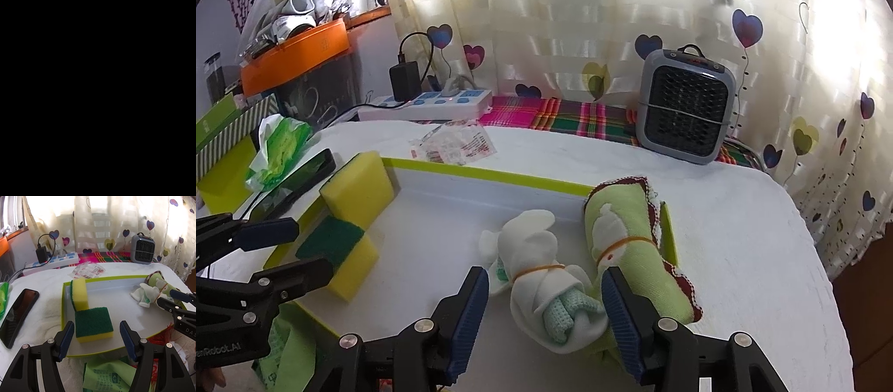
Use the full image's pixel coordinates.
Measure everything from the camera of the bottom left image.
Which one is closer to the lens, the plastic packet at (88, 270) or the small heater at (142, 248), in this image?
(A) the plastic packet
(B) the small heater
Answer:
A
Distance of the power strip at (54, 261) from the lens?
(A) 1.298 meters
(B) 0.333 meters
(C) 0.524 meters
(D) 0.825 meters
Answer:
B
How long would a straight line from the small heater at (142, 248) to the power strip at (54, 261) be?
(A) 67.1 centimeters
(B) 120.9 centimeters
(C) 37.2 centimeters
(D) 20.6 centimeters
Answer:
C
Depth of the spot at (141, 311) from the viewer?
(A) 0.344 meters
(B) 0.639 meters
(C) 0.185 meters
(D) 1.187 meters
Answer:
C
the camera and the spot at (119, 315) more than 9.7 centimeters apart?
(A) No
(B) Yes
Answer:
B
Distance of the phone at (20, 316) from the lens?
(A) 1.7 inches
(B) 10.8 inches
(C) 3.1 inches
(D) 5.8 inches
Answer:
D
